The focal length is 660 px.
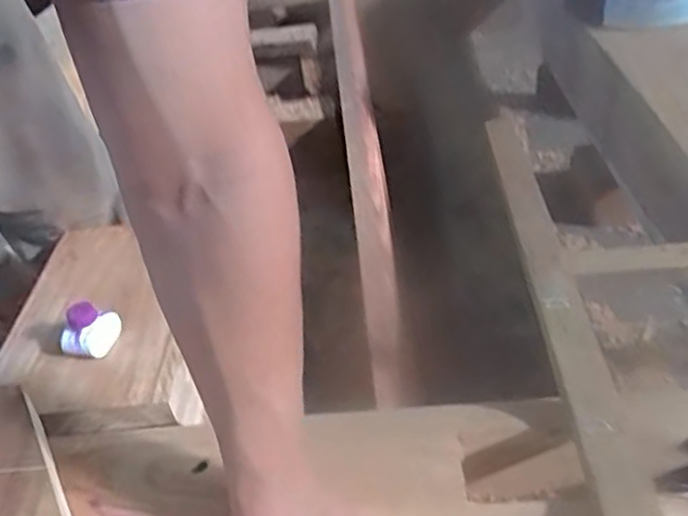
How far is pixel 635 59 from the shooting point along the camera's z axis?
1094 mm

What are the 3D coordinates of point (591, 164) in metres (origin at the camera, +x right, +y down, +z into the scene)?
(0.522, -0.196, 1.418)

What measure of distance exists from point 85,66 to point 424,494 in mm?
374

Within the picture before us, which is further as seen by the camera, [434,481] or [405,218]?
[405,218]

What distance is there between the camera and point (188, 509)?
498 millimetres

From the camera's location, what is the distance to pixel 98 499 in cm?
51.3

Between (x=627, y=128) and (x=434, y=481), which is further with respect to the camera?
(x=627, y=128)

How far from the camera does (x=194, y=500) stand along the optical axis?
0.503m

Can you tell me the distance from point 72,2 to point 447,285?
3.802ft

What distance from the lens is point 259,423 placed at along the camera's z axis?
0.399 meters

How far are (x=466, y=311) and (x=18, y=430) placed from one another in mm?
913

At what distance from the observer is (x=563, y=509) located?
462 mm

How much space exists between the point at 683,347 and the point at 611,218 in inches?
13.24

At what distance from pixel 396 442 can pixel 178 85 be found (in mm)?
358

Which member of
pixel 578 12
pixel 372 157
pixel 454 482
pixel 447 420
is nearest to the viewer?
pixel 454 482

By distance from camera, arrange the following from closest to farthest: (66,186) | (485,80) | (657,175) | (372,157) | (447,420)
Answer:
(447,420), (66,186), (657,175), (372,157), (485,80)

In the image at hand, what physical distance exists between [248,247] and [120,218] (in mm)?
610

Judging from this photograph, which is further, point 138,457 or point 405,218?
point 405,218

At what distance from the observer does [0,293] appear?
1.454 meters

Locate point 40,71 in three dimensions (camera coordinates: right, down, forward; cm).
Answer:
(-31.7, -19.4, 69.9)

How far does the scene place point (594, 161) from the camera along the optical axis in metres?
1.413

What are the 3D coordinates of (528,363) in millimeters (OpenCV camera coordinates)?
(316, 182, 1128)

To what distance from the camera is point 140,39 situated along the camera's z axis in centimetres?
26.2
